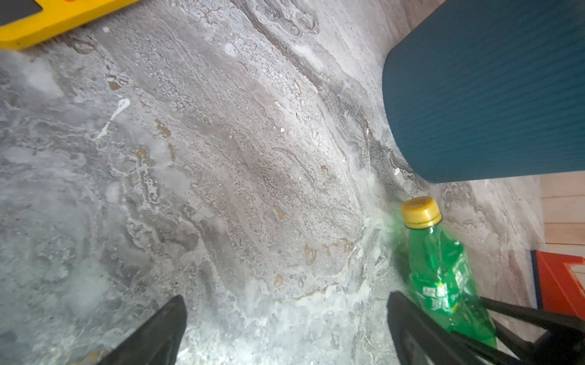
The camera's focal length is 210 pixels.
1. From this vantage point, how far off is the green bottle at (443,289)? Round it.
Maybe 18cm.
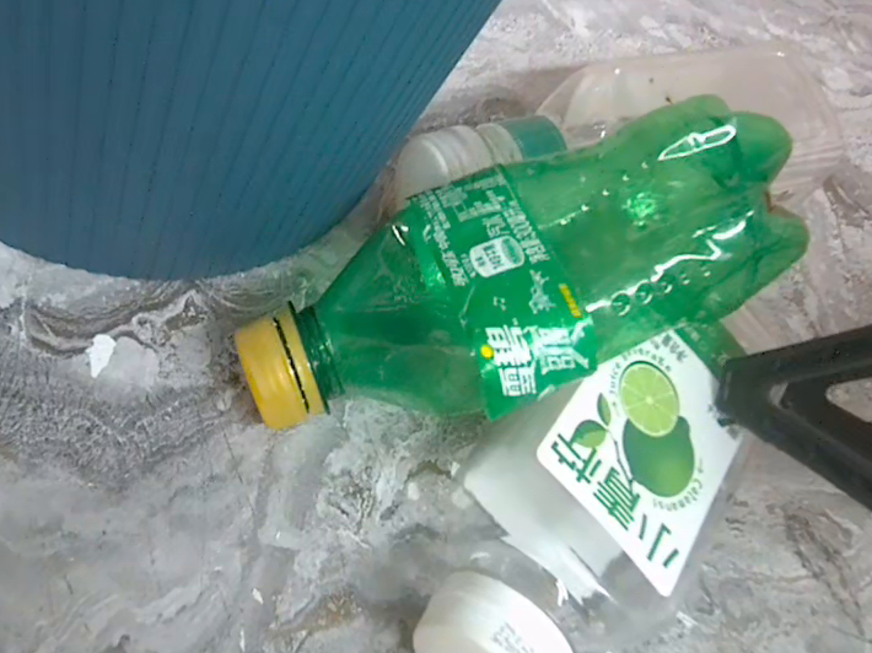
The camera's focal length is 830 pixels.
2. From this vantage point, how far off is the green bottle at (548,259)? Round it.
Maybe 22cm.
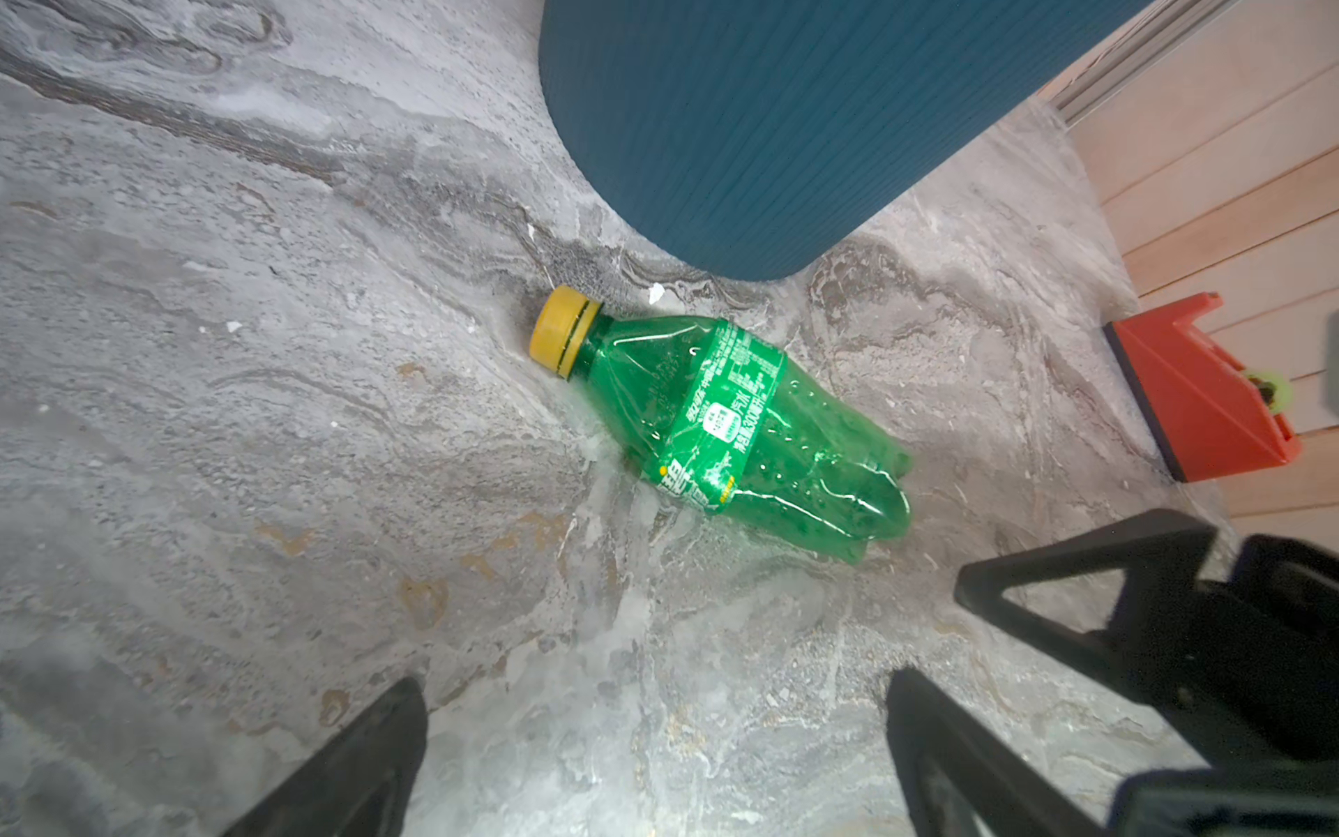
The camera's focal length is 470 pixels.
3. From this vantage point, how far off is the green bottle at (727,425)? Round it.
Maybe 17cm.
